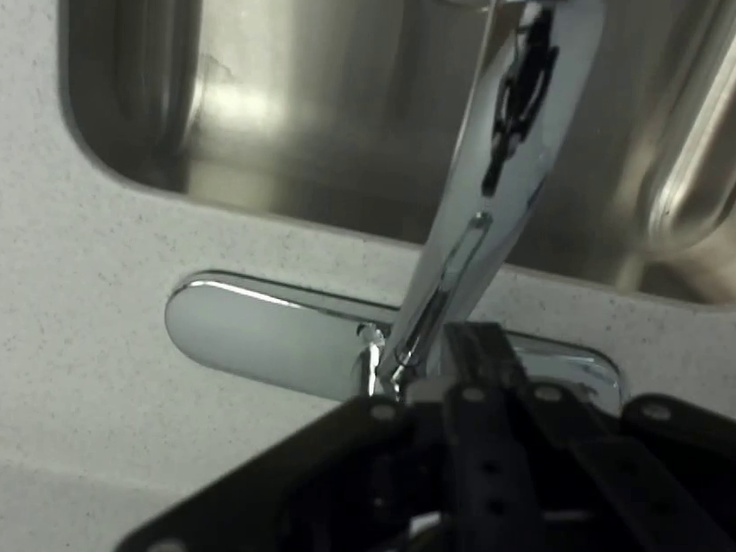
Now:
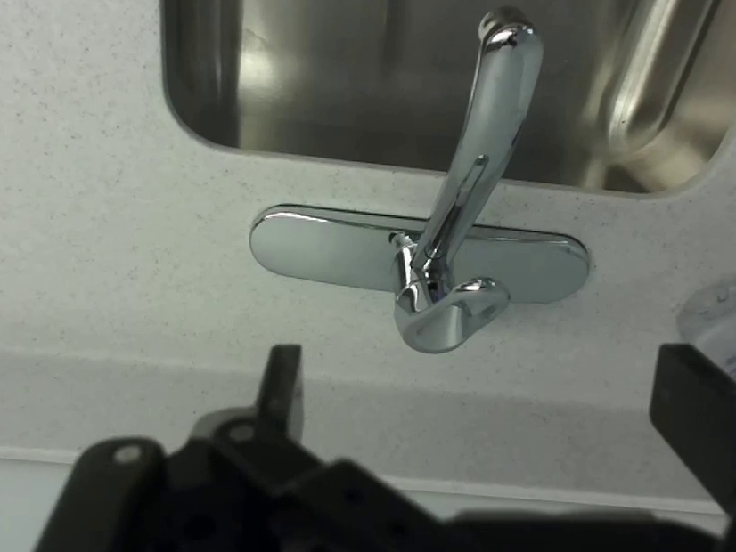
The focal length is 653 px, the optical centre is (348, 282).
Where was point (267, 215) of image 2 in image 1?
[191, 283]
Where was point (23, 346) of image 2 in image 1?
out of view
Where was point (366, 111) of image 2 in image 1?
[348, 170]
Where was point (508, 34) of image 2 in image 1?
out of view
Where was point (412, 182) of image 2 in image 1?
[390, 257]
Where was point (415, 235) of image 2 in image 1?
[385, 329]
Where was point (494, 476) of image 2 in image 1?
out of view
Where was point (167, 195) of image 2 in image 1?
[60, 243]
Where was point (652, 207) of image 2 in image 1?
[714, 323]
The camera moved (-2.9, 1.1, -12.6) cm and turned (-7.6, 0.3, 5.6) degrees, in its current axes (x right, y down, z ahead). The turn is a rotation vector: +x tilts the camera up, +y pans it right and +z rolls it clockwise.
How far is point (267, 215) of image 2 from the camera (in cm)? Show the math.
Match in image 1: (191, 283)
Lens distortion: small
Corrected for the turn = (191, 283) rotated by (7.6, -0.3, -5.6) degrees = (183, 212)
Disparity in x = 183 - 267 = -84 px
Pixels from centre = 183 - 348 = -165 px
Depth = (focal length * move right - pixels from centre * move ahead) / disparity = (653 * (-2.9) - (-165) * (-12.6)) / (-84) = (-1893.7 - 2079) / (-84) = -3972.7 / (-84) = 47.3 cm
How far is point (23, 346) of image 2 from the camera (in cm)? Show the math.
Match in image 1: out of view, so can't triangulate
Estimated depth: about 55.1 cm
